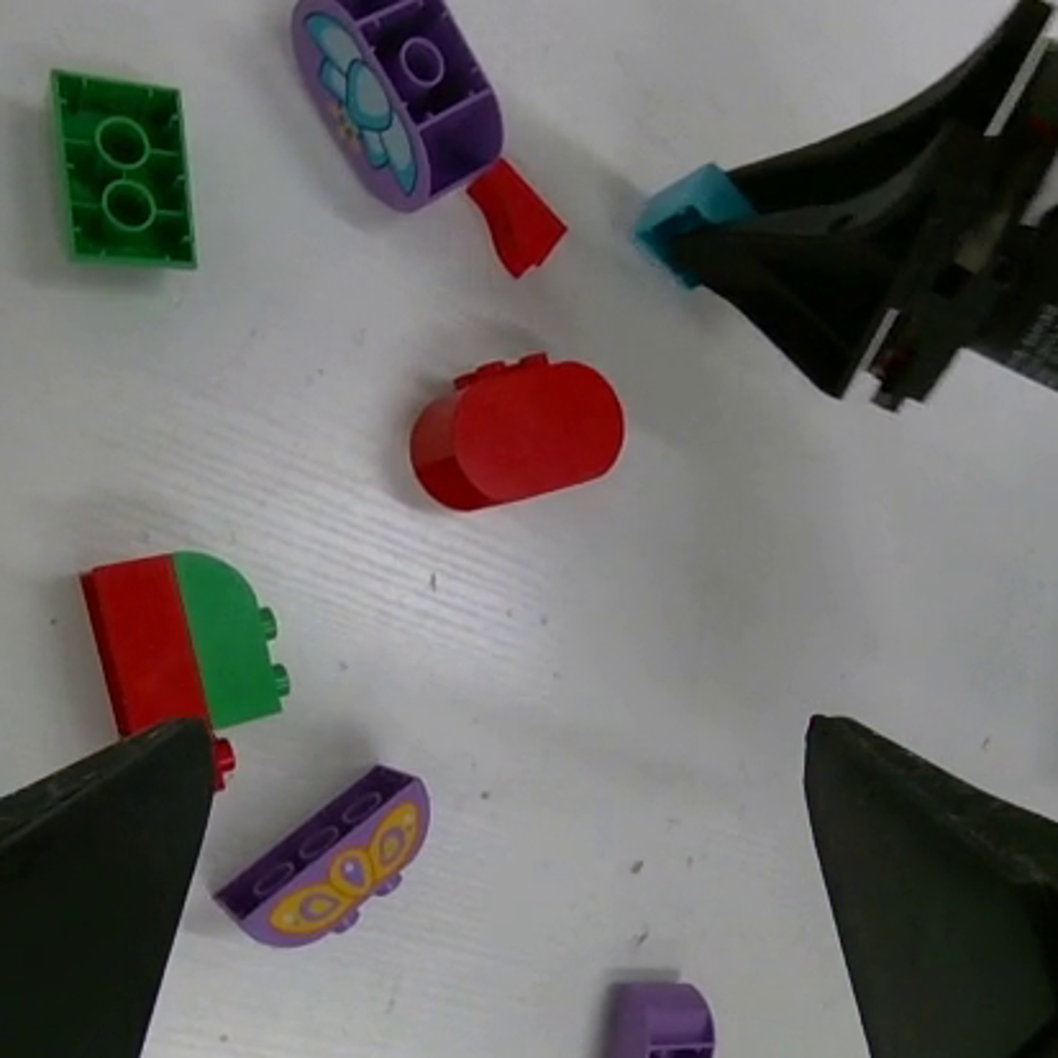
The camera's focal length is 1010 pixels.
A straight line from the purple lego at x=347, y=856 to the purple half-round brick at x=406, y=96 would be 0.216 m long.
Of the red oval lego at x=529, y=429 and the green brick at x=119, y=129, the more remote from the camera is the red oval lego.
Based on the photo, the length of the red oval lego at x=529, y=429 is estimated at 0.069 m.
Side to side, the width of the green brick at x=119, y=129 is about 0.032 m.
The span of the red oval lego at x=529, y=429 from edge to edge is 0.040 m.
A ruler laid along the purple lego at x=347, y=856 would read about 0.060 m.
